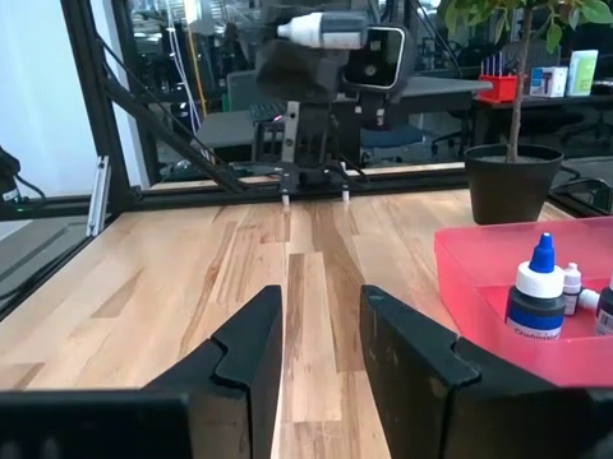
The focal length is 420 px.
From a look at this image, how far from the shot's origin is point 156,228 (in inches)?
27.18

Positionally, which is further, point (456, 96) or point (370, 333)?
point (456, 96)

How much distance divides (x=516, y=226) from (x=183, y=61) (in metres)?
3.511

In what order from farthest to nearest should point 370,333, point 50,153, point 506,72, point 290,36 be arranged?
point 50,153 > point 506,72 > point 290,36 > point 370,333

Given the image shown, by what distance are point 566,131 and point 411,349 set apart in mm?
4233

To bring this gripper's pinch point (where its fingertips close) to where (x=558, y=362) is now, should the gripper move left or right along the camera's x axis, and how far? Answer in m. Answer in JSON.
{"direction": "right", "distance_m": 0.150}

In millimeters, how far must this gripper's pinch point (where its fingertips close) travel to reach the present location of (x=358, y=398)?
223

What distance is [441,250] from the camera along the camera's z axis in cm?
40.2

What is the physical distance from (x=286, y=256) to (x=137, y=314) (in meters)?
0.199

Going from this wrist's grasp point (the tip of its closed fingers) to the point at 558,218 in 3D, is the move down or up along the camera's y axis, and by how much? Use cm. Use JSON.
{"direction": "up", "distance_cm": 3.4}

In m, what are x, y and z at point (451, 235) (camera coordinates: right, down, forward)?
(0.145, 0.006, 0.424)

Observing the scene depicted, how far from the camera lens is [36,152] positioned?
2922 millimetres

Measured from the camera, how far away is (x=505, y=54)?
8.372ft

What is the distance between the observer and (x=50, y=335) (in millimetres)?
403

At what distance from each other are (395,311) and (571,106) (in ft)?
9.108

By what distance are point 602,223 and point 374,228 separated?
10.70 inches

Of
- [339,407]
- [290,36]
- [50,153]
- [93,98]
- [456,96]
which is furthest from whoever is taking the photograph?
[50,153]

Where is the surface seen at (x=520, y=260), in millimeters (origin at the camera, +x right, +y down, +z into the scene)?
(220, 32, 437)

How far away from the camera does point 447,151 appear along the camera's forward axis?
3.582 m

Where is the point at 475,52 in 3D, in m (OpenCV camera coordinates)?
(1.068, -1.120, 2.673)

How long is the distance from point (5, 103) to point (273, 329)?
340.8 centimetres

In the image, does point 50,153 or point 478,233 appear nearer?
point 478,233

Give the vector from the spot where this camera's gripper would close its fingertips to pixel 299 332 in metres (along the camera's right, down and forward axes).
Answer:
(-0.012, 0.078, 0.280)

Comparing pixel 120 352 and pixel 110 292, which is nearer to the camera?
pixel 120 352

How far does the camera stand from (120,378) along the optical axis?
1.107ft

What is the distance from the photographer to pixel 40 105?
2922 millimetres

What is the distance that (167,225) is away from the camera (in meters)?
0.700
